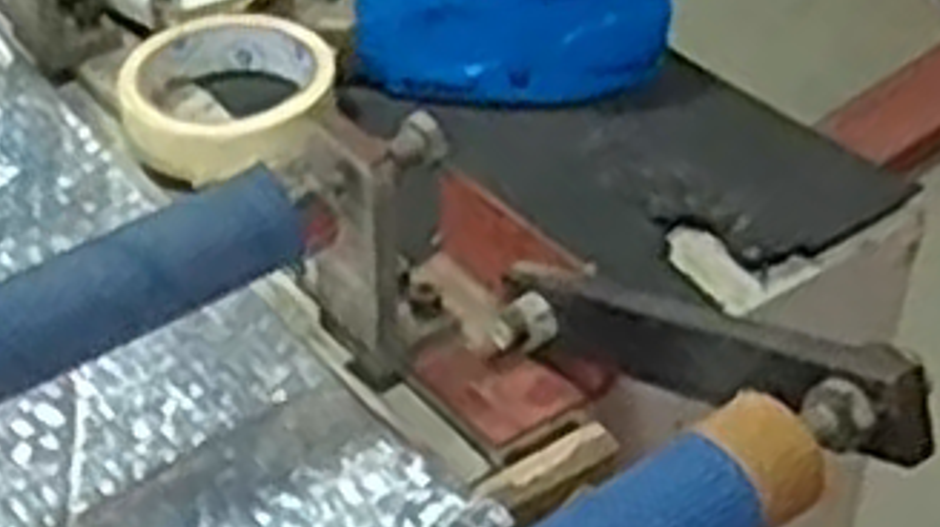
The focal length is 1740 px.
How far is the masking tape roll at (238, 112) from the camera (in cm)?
76.6
